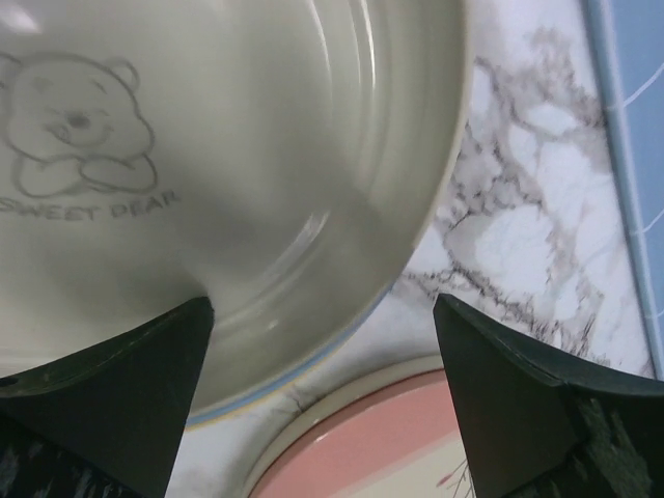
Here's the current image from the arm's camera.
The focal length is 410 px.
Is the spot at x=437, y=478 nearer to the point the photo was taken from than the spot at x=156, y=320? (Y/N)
N
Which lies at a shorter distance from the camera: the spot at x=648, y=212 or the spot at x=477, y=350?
the spot at x=477, y=350
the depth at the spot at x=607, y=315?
26.3 cm
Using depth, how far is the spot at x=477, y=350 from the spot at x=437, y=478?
18.8 cm
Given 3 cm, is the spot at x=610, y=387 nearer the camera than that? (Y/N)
N
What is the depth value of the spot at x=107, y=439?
8.5 cm
